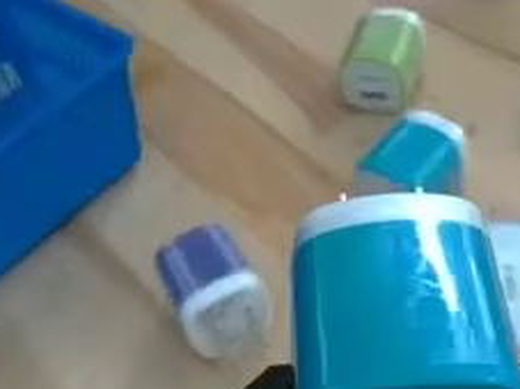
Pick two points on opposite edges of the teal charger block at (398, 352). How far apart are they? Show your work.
Actual span ≈ 2.8 cm
Edge pixels: (294, 356), (516, 348)
Apparent span = √((516 - 294)² + (356 - 348)²) = 222 px
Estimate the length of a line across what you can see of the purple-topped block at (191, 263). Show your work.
Actual span ≈ 2.6 cm
Edge pixels: (163, 279), (231, 241)
Apparent span = √((231 - 163)² + (279 - 241)²) = 78 px
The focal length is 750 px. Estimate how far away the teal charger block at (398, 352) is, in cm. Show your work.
Distance from the camera = focal length × actual span / apparent span = 750 × 2.8 / 222 = 9.5 cm
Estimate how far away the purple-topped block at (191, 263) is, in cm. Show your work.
Distance from the camera = focal length × actual span / apparent span = 750 × 2.6 / 78 = 25.0 cm
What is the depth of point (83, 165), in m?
0.299
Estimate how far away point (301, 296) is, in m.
0.102
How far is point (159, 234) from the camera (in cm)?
30.2
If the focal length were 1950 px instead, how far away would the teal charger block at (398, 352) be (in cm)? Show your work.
Distance from the camera = focal length × actual span / apparent span = 1950 × 2.8 / 222 = 24.6 cm
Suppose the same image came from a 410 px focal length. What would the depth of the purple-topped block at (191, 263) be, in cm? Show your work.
Distance from the camera = focal length × actual span / apparent span = 410 × 2.6 / 78 = 13.7 cm
